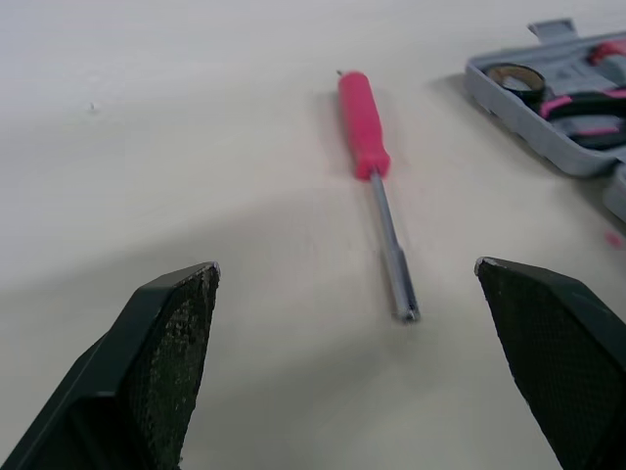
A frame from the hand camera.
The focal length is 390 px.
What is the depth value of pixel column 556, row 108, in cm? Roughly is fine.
Close to 23 cm.
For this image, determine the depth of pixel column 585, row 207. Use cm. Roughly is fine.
19 cm, roughly.
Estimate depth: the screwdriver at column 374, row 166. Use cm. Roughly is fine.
Depth: 20 cm.
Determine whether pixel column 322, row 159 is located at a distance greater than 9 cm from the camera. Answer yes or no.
Yes.
